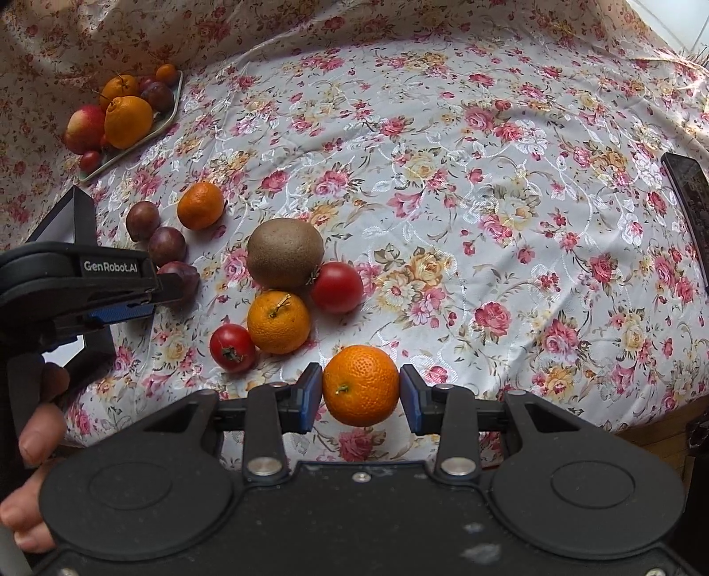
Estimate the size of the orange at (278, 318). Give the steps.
Actual span ≈ 4.0 cm
Opposite edges: (278, 290), (278, 354)
Span in the image = 354 − 290 = 64 px
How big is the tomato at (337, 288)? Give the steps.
Actual span ≈ 3.3 cm
Opposite edges: (330, 312), (346, 264)
Span in the image = √((346 − 330)² + (312 − 264)²) = 51 px
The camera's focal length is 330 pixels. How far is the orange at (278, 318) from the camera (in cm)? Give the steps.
Depth = focal length × actual span / span in the image = 330 × 4.0 / 64 = 20.6 cm
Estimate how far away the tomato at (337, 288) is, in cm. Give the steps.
Depth = focal length × actual span / span in the image = 330 × 3.3 / 51 = 21.4 cm
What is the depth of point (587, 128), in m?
0.249
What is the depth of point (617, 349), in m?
0.194
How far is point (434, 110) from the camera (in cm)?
27.0
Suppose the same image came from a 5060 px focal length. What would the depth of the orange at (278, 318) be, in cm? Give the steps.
Depth = focal length × actual span / span in the image = 5060 × 4.0 / 64 = 316.2 cm
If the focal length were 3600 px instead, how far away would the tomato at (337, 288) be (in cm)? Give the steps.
Depth = focal length × actual span / span in the image = 3600 × 3.3 / 51 = 232.9 cm
